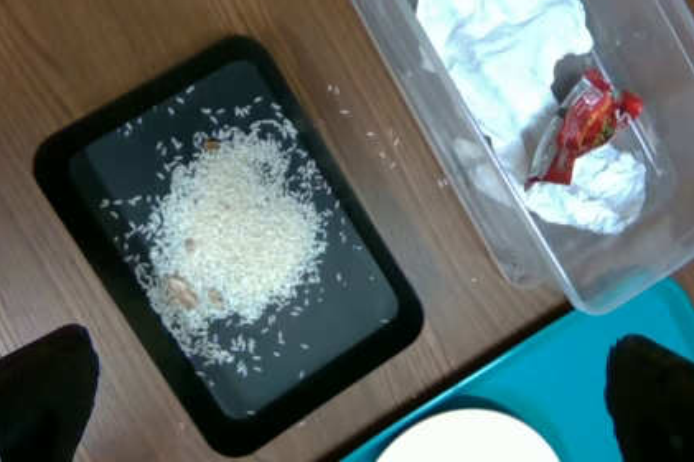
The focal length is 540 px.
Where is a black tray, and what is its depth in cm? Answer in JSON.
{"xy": [98, 159], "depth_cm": 40.8}
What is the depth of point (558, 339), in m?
0.471
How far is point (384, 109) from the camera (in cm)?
45.0
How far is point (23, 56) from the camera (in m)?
0.402
